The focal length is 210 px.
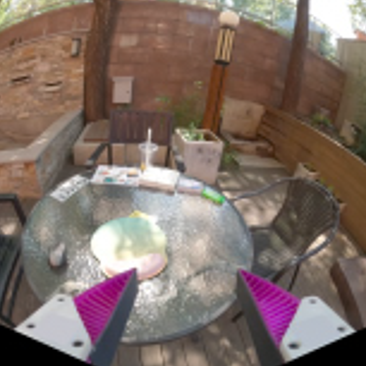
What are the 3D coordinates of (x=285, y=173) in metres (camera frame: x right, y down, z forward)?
(1.645, -0.173, 3.078)

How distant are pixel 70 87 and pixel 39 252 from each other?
327.6 cm

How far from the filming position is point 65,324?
6.4cm

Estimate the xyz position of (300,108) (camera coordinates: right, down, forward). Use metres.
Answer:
(2.648, -1.734, 4.017)

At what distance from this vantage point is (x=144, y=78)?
323.4cm

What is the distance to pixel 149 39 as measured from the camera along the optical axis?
287.4 cm

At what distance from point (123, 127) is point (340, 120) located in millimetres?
5435

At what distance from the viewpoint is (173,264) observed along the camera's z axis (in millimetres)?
548

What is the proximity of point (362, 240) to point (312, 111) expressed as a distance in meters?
3.488

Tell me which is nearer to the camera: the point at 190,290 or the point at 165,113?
the point at 190,290

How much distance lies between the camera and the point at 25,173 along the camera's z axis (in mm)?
1572

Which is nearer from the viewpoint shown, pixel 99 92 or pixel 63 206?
pixel 63 206

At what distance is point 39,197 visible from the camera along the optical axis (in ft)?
5.675

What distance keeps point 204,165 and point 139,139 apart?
902mm

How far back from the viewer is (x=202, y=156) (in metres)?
2.173

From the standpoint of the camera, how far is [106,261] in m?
0.509

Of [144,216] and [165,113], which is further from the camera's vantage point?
[165,113]
